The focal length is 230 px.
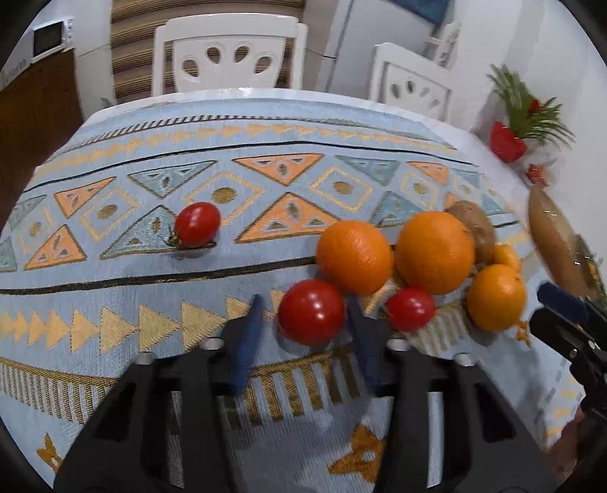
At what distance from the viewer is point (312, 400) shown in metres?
0.10

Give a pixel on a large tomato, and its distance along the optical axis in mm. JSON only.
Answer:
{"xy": [310, 317], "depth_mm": 99}

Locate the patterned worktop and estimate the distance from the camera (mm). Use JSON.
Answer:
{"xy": [113, 302], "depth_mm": 102}

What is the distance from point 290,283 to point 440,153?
0.33 metres

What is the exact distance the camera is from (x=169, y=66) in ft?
1.29

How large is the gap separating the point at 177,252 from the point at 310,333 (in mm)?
96

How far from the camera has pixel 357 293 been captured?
121 mm

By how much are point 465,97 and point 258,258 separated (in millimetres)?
939

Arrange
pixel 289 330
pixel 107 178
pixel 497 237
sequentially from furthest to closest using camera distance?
1. pixel 497 237
2. pixel 107 178
3. pixel 289 330

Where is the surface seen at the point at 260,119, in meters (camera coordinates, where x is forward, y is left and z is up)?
(0.251, 0.051, 0.148)

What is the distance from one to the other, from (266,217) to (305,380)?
0.11 metres

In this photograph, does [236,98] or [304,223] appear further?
[236,98]

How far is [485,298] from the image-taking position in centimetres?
12.5

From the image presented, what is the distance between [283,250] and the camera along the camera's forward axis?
152 mm

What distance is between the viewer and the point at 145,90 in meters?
1.08

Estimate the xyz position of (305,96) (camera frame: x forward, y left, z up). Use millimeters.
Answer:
(376, -4, 274)

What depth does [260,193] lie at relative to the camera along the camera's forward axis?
17.7 centimetres

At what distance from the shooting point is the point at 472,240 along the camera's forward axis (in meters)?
0.13

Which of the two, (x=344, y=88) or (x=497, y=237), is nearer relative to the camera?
(x=497, y=237)
